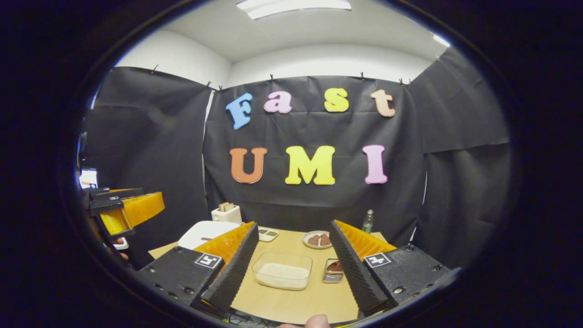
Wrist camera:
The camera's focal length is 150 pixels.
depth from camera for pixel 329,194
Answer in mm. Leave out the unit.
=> 972
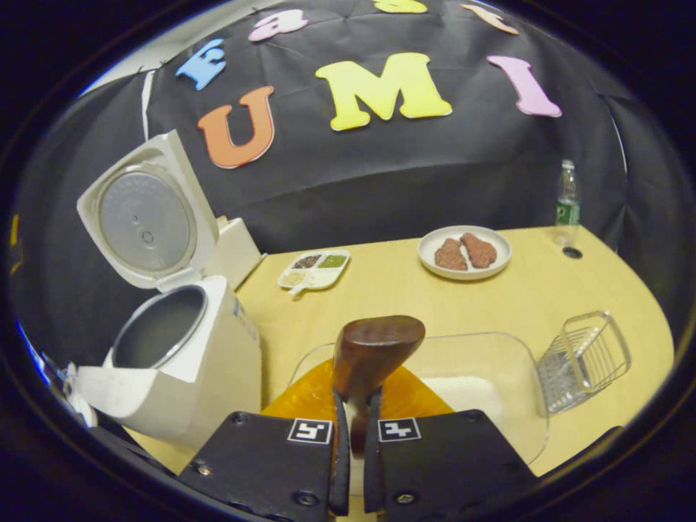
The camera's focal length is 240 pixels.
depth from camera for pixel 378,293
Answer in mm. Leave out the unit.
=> 421
